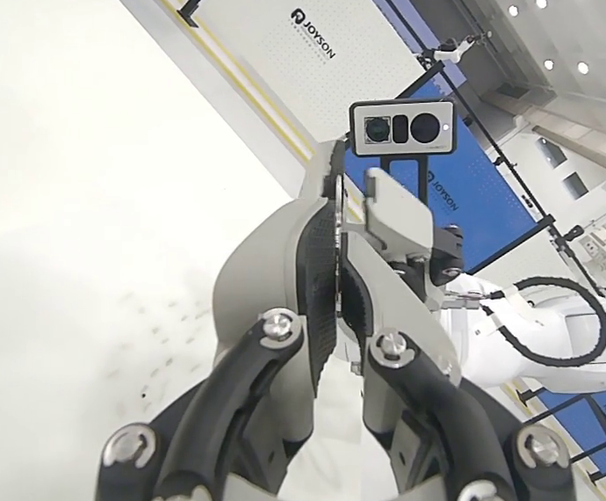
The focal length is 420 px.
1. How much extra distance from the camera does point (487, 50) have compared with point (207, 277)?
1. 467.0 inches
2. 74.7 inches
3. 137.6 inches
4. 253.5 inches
4
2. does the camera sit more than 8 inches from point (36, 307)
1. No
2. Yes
2
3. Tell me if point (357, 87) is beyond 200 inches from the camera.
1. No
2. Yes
1
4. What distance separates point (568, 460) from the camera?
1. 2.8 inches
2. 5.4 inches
1
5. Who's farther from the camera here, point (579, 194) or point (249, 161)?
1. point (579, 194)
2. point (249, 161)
1
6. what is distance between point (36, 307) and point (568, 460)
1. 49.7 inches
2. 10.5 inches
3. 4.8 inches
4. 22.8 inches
2
